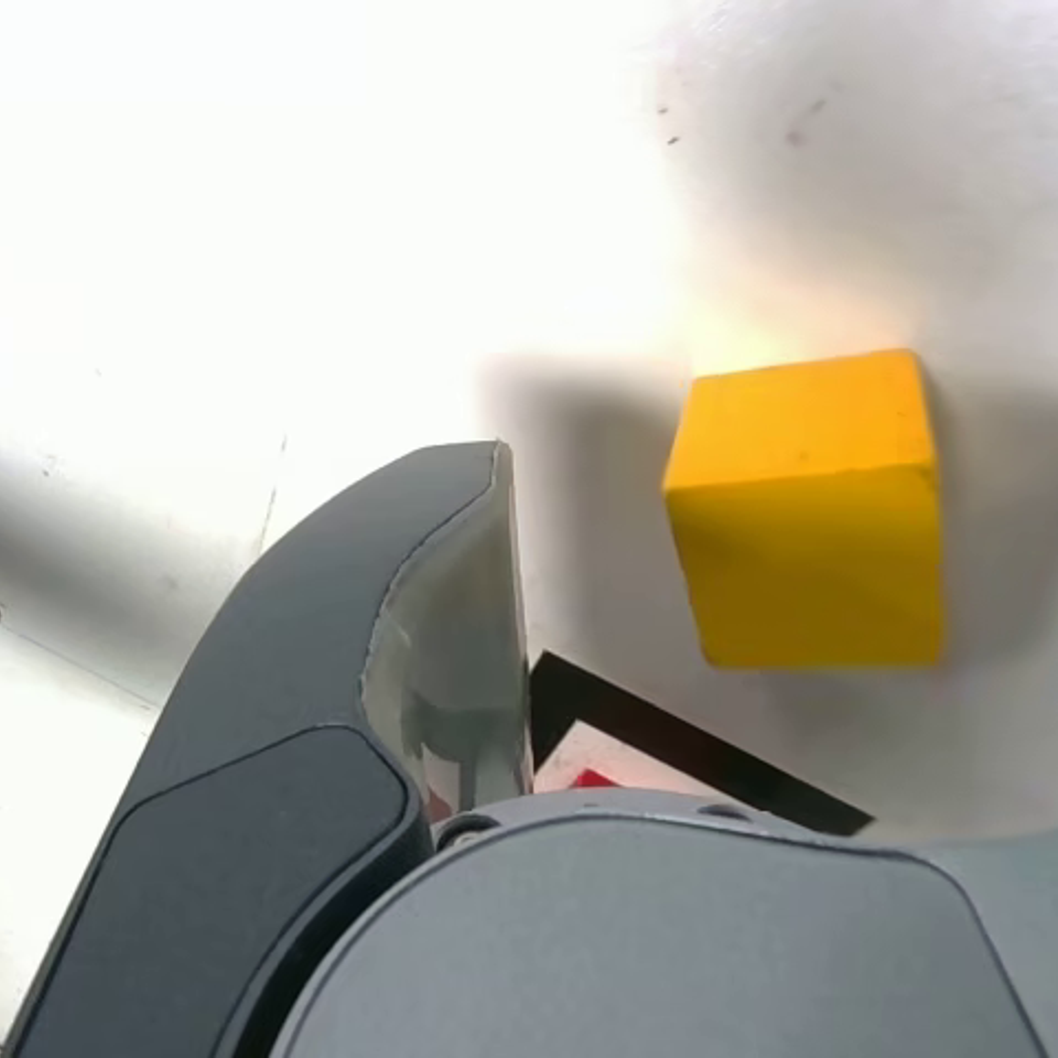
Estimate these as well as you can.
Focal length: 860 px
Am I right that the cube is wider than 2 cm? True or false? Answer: True.
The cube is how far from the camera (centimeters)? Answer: 13.2 cm.
